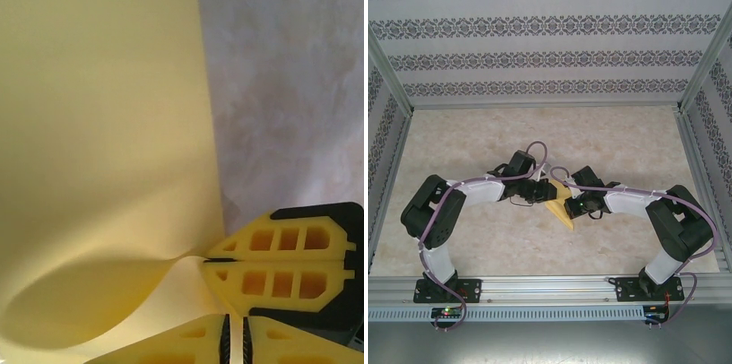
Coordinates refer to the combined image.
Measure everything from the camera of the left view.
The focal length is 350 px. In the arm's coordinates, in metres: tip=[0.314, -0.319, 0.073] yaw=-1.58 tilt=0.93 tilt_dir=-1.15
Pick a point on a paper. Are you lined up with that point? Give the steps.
Paper: at (70, 120)
Where the gripper would land if it went straight down: (118, 284)
Gap right in the picture ≈ -0.016 m
Gap up in the picture ≈ 0.058 m
Picture right, in the arm's axes = (cos(yaw), sin(yaw)) = (cos(-1.58), sin(-1.58)) = (-0.009, -1.000)
Picture up, in the arm's axes = (-sin(yaw), cos(yaw)) = (1.000, -0.009)
Move = gap right * picture right + gap up * picture up = -0.016 * (-0.009, -1.000) + 0.058 * (1.000, -0.009) = (0.058, 0.015) m
Target = tip + move = (0.314, -0.319) + (0.058, 0.015) = (0.372, -0.304) m
Length of the move = sqrt(0.058^2 + 0.015^2) = 0.060 m
Lined up (within 0.02 m)? 0.060 >= 0.02, so no
